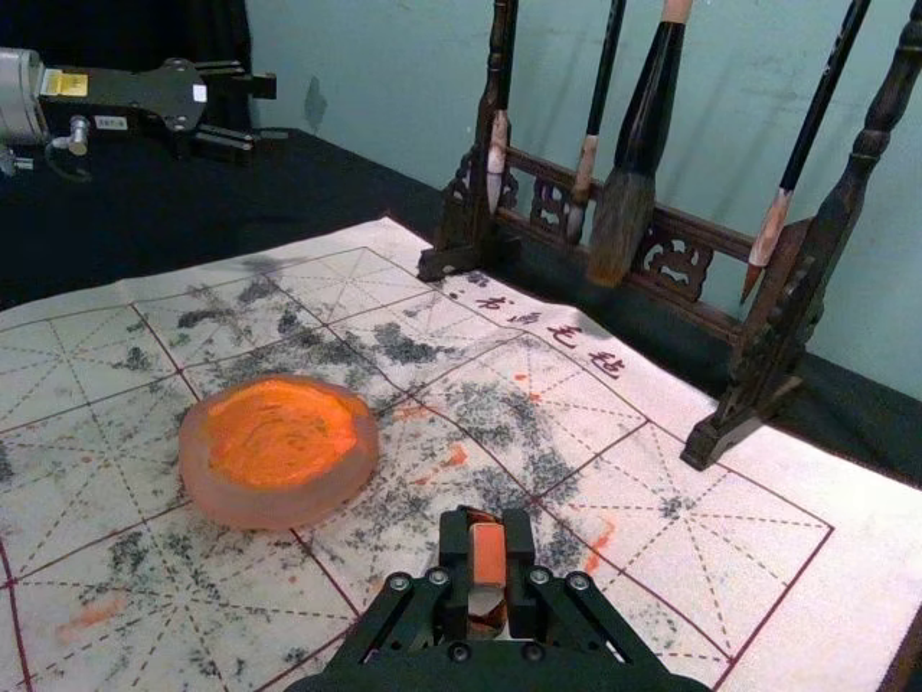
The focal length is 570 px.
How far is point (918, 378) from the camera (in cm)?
35.8
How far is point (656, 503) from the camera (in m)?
0.272
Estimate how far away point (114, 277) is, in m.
0.429
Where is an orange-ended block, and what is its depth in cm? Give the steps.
Pixel: (487, 537)
Opposite edges: (487, 524), (487, 586)
Apparent span = 586 - 524 = 62 px
True span ≈ 1.6 cm
Distance from the camera = focal length * true span / apparent span = 570 * 1.6 / 62 = 14.7 cm
